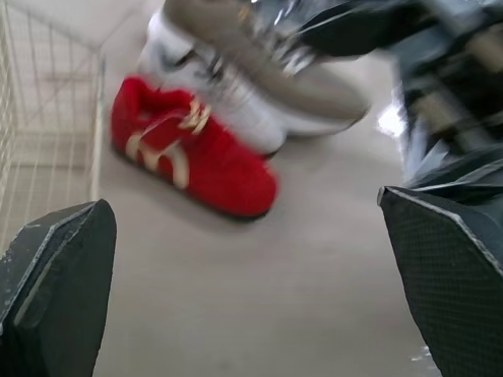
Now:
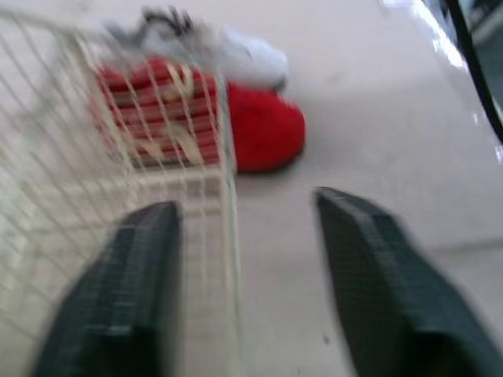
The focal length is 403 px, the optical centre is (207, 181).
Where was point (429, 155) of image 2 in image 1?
[357, 260]
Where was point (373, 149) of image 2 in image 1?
[318, 237]
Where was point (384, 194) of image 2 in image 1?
[311, 275]
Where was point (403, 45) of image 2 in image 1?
[378, 165]
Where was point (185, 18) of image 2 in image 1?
[221, 68]
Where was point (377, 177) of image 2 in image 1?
[312, 259]
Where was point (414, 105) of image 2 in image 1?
[364, 216]
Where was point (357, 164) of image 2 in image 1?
[301, 242]
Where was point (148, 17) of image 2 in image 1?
[192, 52]
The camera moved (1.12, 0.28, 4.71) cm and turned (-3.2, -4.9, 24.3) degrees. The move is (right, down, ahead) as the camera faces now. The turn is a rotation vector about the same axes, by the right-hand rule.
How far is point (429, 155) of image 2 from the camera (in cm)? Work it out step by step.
In image 1: (357, 260)
Lens distortion: small
With the camera's turn undone = (357, 260) rotated by (3.2, 4.9, -24.3) degrees = (411, 162)
Parallax in x = 411 − 429 = -18 px
Pixels from centre = 411 − 207 = 204 px
Depth = (focal length × move right − pixels from centre × move ahead) ÷ parallax = (403 × 1.12 − 204 × 4.71) ÷ (-18) = (451.36 − 960.84) ÷ (-18) = -509.48 ÷ (-18) = 28.3 cm
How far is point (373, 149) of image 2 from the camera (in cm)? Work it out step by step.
In image 1: (318, 237)
Lens distortion: small
With the camera's turn undone = (318, 237) rotated by (3.2, 4.9, -24.3) degrees = (364, 157)
Parallax in x = 364 − 373 = -9 px, too small to triangulate
Depth ≈ 28.9 cm
